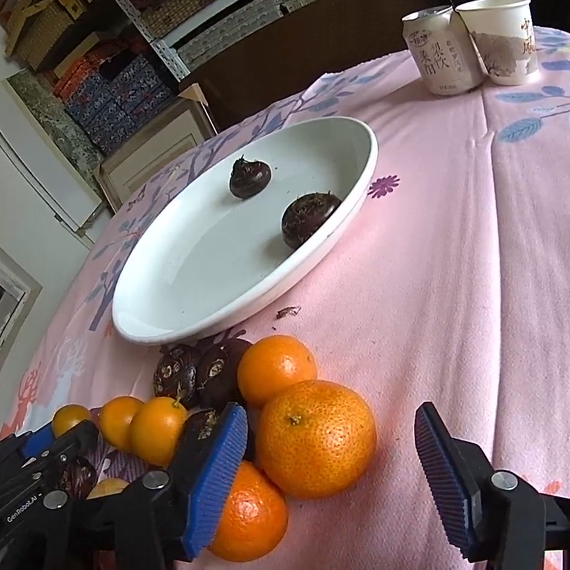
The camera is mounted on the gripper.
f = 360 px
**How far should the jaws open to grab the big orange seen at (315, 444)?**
4.3 cm

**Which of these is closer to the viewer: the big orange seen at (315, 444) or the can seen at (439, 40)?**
the big orange

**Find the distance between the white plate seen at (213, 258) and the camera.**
28.7 cm

